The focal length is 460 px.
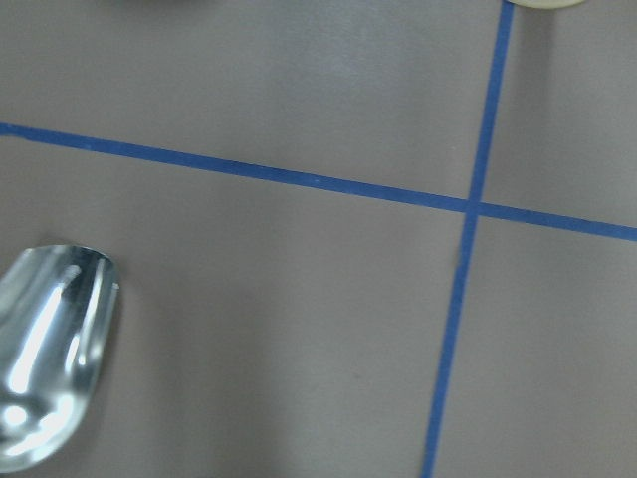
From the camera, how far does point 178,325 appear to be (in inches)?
13.38

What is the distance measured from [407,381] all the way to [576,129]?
0.755ft

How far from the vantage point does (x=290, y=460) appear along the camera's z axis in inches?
13.46

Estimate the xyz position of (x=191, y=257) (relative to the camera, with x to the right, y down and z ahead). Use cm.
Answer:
(-9.5, 1.5, 34.0)

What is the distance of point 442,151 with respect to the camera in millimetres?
346

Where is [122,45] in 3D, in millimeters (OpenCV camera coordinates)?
(-146, -142, 340)

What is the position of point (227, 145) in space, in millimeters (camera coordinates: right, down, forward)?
(-69, -68, 342)

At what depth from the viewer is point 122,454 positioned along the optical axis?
0.338 meters

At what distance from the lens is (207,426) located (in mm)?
340

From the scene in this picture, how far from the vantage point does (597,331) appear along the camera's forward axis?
350mm

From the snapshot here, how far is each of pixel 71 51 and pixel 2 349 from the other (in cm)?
21.8

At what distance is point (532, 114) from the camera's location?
1.144 feet

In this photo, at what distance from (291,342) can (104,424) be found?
0.150m

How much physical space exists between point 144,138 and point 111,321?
136 mm

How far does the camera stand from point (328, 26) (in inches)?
13.55

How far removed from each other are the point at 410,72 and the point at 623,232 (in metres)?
0.204

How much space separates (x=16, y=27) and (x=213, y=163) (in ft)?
0.581

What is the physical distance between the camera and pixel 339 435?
0.343 m
